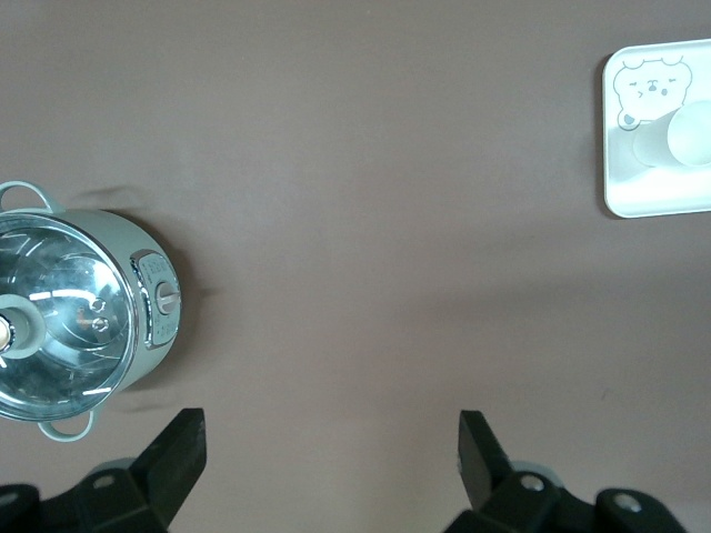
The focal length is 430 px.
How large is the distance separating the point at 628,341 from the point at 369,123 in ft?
1.572

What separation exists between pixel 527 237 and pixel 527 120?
0.157 m

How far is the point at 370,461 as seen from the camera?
640mm

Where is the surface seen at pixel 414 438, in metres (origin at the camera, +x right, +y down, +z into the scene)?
(0.083, 0.247, 0.635)

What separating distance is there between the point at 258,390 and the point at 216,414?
2.95 inches

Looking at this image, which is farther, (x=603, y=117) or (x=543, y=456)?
(x=543, y=456)

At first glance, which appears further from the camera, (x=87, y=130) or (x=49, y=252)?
(x=87, y=130)

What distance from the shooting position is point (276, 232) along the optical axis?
1.968 ft

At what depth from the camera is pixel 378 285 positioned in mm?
607

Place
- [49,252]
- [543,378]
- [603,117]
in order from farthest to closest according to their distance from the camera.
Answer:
[543,378] → [603,117] → [49,252]

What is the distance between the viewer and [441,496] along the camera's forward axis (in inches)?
25.44

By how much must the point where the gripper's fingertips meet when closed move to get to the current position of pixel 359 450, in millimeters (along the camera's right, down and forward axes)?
(11, 204, 474)

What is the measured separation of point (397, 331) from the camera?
615 millimetres

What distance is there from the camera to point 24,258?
512 mm

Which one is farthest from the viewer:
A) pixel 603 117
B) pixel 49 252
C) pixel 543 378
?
pixel 543 378

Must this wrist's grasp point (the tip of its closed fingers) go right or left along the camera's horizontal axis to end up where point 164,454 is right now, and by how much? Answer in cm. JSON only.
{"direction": "left", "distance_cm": 4.4}

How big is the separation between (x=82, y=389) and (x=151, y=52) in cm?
44.1

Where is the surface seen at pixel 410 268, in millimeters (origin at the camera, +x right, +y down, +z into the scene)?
(72, -4, 603)

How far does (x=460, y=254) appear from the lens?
0.600 m

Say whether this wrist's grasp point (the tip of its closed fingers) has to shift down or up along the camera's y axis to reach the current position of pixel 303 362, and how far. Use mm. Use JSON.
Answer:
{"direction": "down", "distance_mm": 70}

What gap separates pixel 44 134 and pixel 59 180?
6.3 centimetres

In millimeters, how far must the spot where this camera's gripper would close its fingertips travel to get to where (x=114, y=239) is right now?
452

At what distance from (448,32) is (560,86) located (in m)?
0.166

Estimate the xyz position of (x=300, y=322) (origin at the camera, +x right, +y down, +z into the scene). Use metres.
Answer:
(-0.083, 0.073, 0.615)

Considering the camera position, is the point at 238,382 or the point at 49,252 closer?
the point at 49,252

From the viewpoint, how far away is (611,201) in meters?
0.583

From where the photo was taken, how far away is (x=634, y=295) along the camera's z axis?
0.605 meters
